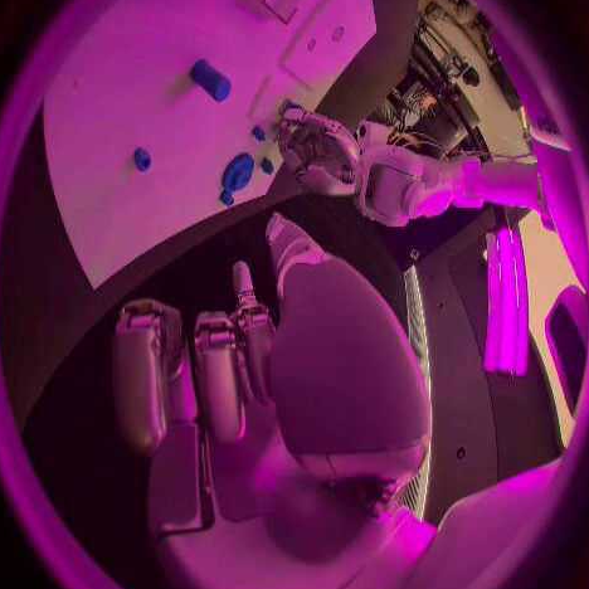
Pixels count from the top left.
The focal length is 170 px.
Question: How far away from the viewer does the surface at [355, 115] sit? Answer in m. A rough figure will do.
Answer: approximately 0.4 meters

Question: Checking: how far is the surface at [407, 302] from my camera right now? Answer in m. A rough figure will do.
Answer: approximately 2.1 meters

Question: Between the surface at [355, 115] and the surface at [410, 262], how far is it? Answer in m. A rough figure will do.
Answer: approximately 2.6 meters

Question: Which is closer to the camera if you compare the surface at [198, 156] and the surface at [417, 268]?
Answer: the surface at [198, 156]

